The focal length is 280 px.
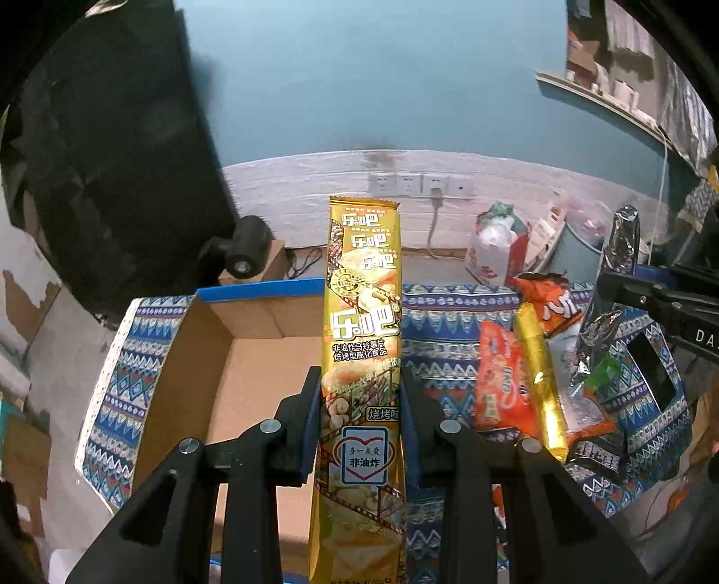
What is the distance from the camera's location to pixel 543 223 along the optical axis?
2.518 ft

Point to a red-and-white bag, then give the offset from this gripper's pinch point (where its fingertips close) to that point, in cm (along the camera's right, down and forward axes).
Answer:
(494, 256), offset (39.9, -17.0, 59.7)

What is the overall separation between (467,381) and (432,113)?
71.0cm

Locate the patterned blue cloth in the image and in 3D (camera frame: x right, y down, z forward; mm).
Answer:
[449, 323], at (132, 30, 383)

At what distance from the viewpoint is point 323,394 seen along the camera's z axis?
10.2cm

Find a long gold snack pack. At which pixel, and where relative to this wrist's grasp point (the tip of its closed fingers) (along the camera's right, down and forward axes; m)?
(363,314), offset (0.003, -0.030, -0.009)

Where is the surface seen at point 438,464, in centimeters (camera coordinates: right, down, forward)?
(2.2, 4.5, 6.5)

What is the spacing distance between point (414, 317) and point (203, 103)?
2.926ft

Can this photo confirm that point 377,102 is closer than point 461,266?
Yes

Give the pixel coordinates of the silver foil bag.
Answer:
[622,238]

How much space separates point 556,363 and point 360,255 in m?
0.28

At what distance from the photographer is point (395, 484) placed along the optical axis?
8.8cm

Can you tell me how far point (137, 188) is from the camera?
1.500 feet

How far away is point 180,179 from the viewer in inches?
23.77

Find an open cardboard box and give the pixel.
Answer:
(251, 382)

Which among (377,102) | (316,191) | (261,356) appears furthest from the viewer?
(316,191)

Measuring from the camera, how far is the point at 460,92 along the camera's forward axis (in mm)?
564

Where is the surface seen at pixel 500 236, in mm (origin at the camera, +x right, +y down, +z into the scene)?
(410, -189, 703)

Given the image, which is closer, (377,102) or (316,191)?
(377,102)

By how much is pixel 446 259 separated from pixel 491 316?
2.159 feet

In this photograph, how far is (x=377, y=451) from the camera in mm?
93

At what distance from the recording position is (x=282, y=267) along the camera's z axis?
99.2cm
